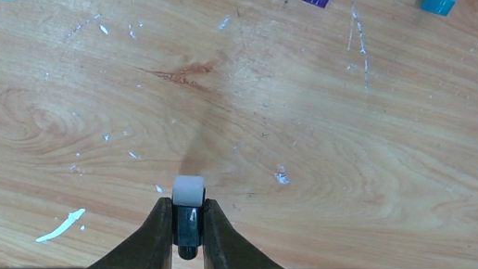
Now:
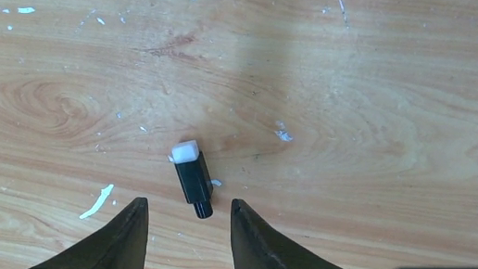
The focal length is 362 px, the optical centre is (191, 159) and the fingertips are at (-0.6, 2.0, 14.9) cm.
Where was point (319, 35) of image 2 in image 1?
[338, 89]
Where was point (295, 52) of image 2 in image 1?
[312, 101]
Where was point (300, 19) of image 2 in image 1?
[325, 70]
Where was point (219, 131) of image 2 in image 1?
[217, 167]
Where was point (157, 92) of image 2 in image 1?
[158, 119]
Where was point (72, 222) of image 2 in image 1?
[26, 244]
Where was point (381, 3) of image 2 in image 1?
[400, 70]
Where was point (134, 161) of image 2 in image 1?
[115, 188]
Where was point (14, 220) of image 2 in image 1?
out of view
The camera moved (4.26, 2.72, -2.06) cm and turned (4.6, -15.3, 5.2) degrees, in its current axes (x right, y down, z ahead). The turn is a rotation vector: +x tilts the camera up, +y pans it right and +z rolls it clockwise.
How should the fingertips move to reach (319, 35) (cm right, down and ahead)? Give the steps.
Same point in image 1: (338, 89)
Lens distortion: small
Without the rotation = (338, 89) rotated by (-4.6, 15.3, -5.2) degrees = (457, 90)
Parallax in x = 457 - 319 = 138 px
Pixels from centre = 457 - 191 = 266 px
Depth = (focal length * move right - pixels from centre * move ahead) / parallax = (362 * 4.26 - 266 * (-2.06)) / 138 = (1542.12 - (-547.96)) / 138 = 2090.08 / 138 = 15.1 cm
Right of the camera = (x - centre x) * depth / focal length = (319 - 191) * 15.1 / 362 = 5.3 cm
Down from the camera = (y - centre y) * depth / focal length = (35 - 159) * 15.1 / 362 = -5.2 cm
From the fingertips = (right, down, depth) - fingertips = (5.3, -5.2, 15.1) - (-0.6, 2.0, 14.9) = (5.9, -7.2, 0.2) cm
Between the fingers? no
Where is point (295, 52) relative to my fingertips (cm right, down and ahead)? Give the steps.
Same point in image 1: (312, 101)
Lens distortion: small
Without the rotation = (312, 101) rotated by (-4.6, 15.3, -5.2) degrees = (425, 108)
Parallax in x = 425 - 295 = 130 px
Pixels from centre = 425 - 191 = 234 px
Depth = (focal length * move right - pixels from centre * move ahead) / parallax = (362 * 4.26 - 234 * (-2.06)) / 130 = (1542.12 - (-482.04)) / 130 = 2024.16 / 130 = 15.6 cm
Right of the camera = (x - centre x) * depth / focal length = (295 - 191) * 15.6 / 362 = 4.5 cm
Down from the camera = (y - centre y) * depth / focal length = (52 - 159) * 15.6 / 362 = -4.6 cm
From the fingertips = (right, down, depth) - fingertips = (4.5, -4.6, 15.6) - (-0.6, 2.0, 14.9) = (5.1, -6.6, 0.7) cm
Between the fingers? no
